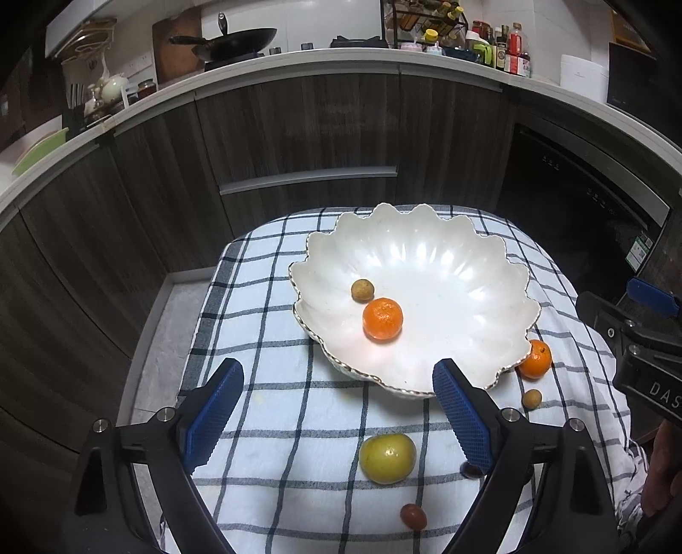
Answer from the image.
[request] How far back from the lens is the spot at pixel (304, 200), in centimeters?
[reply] 82.5 centimeters
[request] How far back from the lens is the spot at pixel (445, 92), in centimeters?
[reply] 56.2 centimeters
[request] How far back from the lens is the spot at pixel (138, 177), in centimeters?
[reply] 65.4 centimeters
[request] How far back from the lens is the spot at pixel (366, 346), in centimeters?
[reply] 27.8 centimeters
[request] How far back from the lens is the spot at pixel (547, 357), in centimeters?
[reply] 21.5 centimeters
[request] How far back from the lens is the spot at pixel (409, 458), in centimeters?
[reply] 16.8 centimeters
